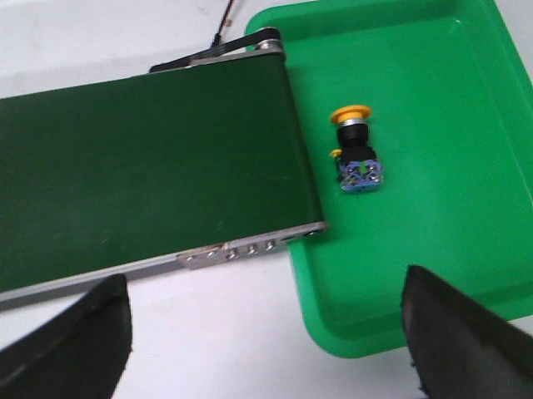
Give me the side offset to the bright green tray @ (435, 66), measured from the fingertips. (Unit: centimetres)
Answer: 17.3 centimetres to the right, roughly.
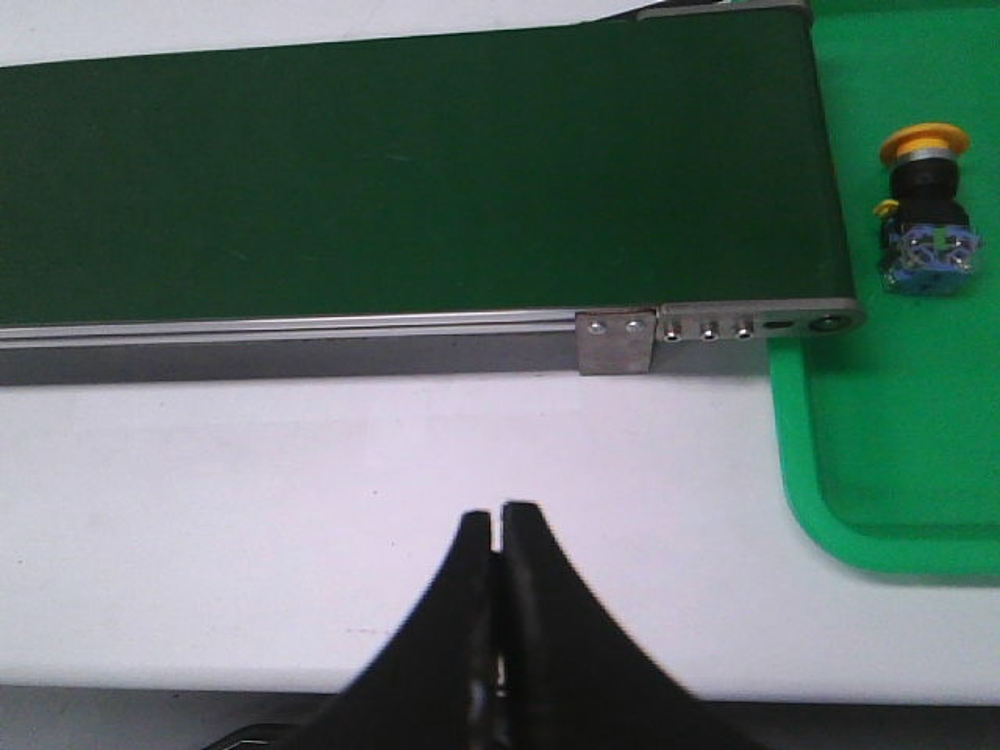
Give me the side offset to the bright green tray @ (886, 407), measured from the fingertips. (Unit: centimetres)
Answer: 17.3 centimetres to the right, roughly.
